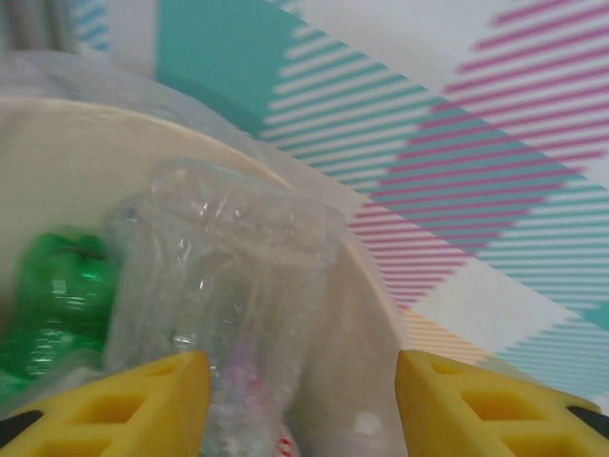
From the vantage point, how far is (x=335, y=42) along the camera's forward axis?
0.203 metres

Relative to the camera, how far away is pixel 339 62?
0.688 ft

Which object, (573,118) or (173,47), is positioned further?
(173,47)

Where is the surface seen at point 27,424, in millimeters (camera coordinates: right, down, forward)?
(-44, 31, 59)

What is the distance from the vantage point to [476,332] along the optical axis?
12.55 inches

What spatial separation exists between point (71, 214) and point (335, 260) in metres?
0.153

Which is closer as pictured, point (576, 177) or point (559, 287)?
point (576, 177)

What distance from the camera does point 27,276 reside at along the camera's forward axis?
199 millimetres

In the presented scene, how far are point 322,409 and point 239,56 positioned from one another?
0.209 meters

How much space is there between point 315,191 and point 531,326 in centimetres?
19.9

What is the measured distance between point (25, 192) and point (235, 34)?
0.145 meters

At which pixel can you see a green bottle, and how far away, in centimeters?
(57, 295), 19.1 centimeters

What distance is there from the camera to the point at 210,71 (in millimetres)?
245

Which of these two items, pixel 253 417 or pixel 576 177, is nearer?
pixel 253 417

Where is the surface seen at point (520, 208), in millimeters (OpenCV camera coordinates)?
(136, -13, 229)

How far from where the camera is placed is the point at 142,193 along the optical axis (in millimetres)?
198

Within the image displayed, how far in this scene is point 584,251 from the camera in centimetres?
23.1

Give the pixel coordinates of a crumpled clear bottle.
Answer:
(219, 276)

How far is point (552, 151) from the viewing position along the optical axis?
0.655ft
